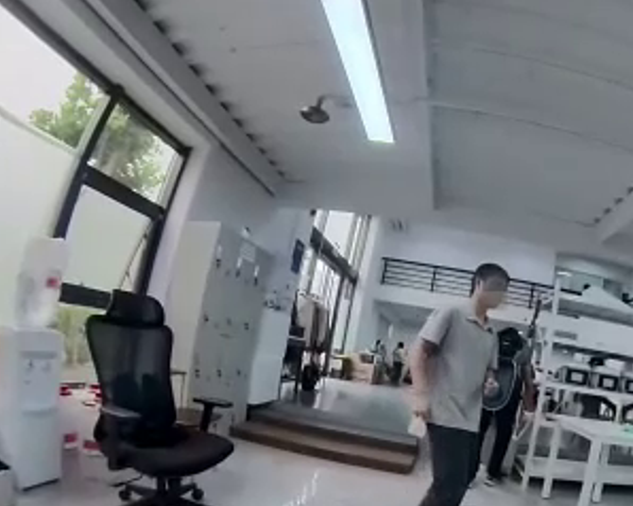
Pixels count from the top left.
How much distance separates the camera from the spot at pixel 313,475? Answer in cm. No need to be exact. It's roughly 220cm from the lens.
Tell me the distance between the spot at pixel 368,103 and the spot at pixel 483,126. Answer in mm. About 977mm apart.
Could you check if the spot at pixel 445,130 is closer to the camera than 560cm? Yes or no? Yes
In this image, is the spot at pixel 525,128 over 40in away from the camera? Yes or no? Yes
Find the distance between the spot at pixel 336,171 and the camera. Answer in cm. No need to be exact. Estimated at 379cm.
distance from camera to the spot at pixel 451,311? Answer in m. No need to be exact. 1.42m from the camera.
